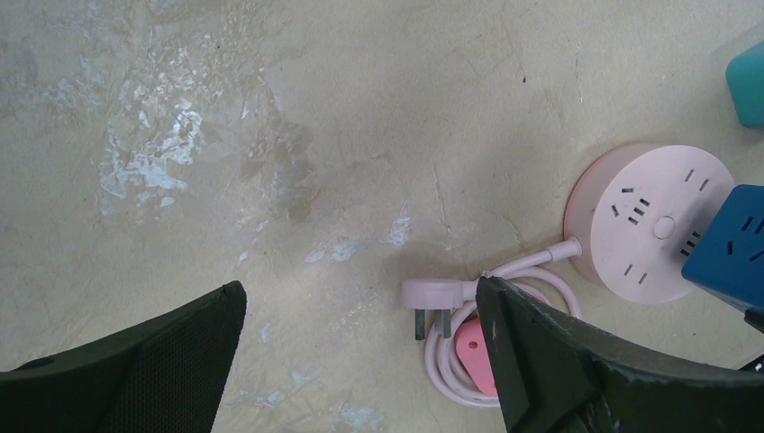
Prompt: Annotating this image, I draw a line starting at the white adapter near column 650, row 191 and ending at the gripper. Does it head left or right?
Response: Left

Prompt: Should the operator aim the camera further right or left to push the teal power strip out of the frame sooner?
Response: Left

Prompt: Seen from the wrist camera, if the arm fetches the white adapter and brings it back to the gripper's starting point, is the trip out a move to the left?
Response: No

Prompt: In a sideways sweep starting at the far left edge of the camera view, does the gripper line up with the teal power strip before or after its current spot?
Response: After

